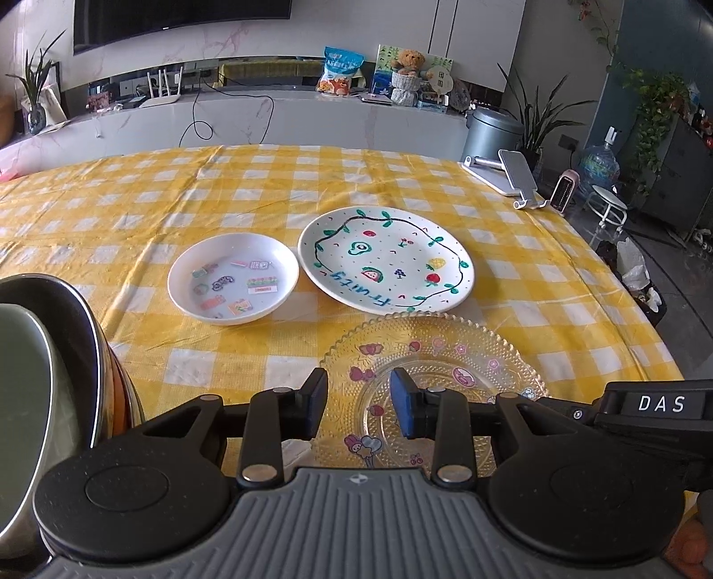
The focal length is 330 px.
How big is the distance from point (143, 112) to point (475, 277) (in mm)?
1607

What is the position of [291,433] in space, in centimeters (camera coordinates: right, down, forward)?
(-2.1, 4.3, 9.7)

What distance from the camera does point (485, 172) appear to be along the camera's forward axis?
482 millimetres

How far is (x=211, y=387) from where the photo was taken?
175 millimetres

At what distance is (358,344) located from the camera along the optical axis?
19.8cm

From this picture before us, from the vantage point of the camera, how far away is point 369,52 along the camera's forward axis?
1.313m

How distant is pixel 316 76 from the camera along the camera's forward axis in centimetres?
140.5

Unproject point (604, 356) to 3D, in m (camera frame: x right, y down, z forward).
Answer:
(0.216, 0.051, 0.230)

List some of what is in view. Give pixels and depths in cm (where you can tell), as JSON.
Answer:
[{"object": "green bowl", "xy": [22, 379]}, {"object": "table", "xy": [133, 200], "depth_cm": 31.5}, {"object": "small white dish", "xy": [232, 276], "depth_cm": 23.9}, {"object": "glass plate", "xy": [434, 379]}, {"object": "steel bowl", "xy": [84, 321], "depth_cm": 8.3}, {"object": "painted plate", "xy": [385, 258], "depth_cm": 27.4}]

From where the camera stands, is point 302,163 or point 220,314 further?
point 302,163

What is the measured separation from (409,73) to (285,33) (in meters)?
0.633

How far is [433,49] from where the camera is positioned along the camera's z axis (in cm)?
131.4

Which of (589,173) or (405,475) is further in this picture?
(589,173)

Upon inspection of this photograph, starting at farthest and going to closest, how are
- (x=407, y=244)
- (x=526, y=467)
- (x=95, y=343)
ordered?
1. (x=407, y=244)
2. (x=95, y=343)
3. (x=526, y=467)

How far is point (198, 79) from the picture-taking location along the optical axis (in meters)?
1.253

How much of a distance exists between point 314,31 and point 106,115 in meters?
1.092

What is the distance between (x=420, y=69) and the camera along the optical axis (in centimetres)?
134.6

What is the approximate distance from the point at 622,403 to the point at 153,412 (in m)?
0.231
